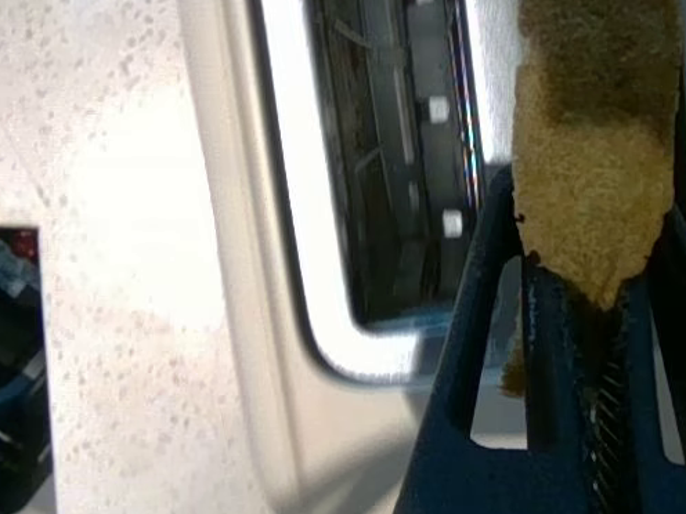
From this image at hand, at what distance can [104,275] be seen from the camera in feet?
1.174

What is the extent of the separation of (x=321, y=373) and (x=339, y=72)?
60 millimetres

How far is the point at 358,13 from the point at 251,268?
0.180 ft

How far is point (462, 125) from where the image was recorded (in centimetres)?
17.9

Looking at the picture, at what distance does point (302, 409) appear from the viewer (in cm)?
18.6

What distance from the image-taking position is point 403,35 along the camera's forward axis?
17.8 cm

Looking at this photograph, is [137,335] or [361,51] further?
[137,335]

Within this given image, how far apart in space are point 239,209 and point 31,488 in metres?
0.993

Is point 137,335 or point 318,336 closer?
point 318,336

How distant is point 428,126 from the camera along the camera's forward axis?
18.1 centimetres

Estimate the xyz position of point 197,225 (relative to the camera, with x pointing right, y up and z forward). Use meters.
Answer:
(-0.053, 0.012, 0.351)

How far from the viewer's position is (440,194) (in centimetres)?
18.3

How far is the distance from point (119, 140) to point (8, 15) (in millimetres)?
58

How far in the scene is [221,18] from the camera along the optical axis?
175mm

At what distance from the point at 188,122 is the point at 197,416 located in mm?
114

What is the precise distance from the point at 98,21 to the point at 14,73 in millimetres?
37

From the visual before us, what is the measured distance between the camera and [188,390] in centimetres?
36.4

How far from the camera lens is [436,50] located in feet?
0.583

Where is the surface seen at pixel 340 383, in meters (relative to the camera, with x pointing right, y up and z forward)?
(0.000, -0.025, 0.184)

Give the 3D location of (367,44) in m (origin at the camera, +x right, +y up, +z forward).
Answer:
(0.005, 0.042, 0.178)
